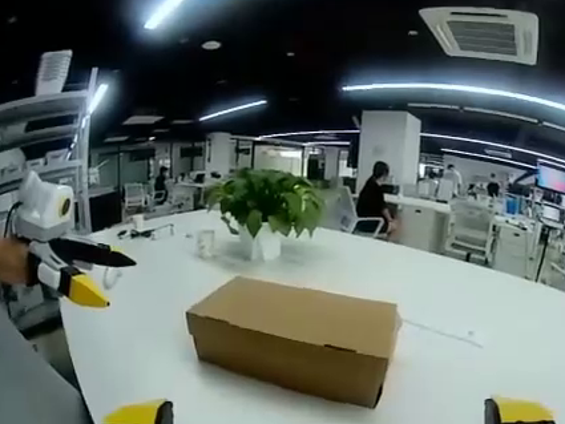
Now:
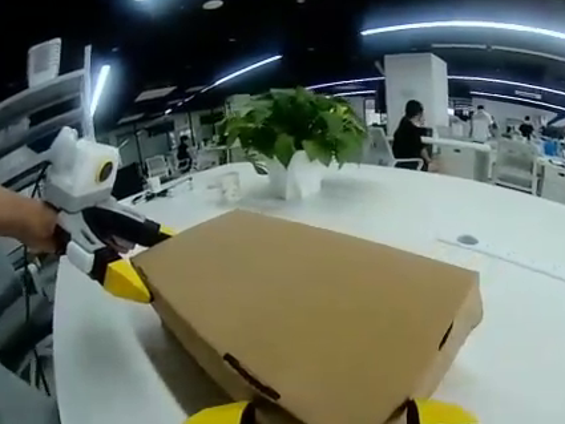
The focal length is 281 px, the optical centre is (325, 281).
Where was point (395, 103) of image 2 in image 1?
[366, 159]
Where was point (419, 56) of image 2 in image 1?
[395, 114]
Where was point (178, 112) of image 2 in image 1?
[161, 140]
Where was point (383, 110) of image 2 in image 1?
[354, 165]
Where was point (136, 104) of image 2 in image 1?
[123, 127]
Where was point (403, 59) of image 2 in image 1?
[379, 116]
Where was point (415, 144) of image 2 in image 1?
[379, 202]
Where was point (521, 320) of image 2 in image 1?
[403, 365]
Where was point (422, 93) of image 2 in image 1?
[392, 152]
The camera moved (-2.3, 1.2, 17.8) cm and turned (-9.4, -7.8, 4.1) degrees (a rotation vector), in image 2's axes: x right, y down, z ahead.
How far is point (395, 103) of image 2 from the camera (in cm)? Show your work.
In image 1: (366, 159)
Lens distortion: too large to triangulate
Depth by eye ≈ 459.1 cm
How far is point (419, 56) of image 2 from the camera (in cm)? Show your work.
In image 1: (395, 114)
Lens distortion: too large to triangulate
Depth by eye ≈ 381.4 cm
